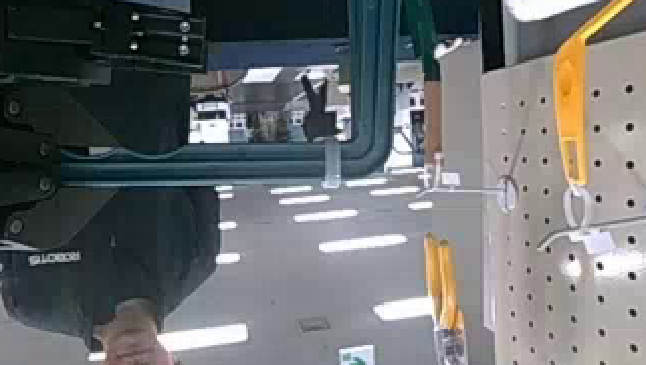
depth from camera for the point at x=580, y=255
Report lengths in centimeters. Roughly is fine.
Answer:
40 centimeters
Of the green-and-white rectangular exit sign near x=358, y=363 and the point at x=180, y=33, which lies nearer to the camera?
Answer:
the point at x=180, y=33
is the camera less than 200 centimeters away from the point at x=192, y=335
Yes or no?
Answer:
no
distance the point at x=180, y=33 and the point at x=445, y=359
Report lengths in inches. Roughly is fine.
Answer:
17 inches
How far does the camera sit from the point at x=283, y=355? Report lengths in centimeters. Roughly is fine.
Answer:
351 centimeters
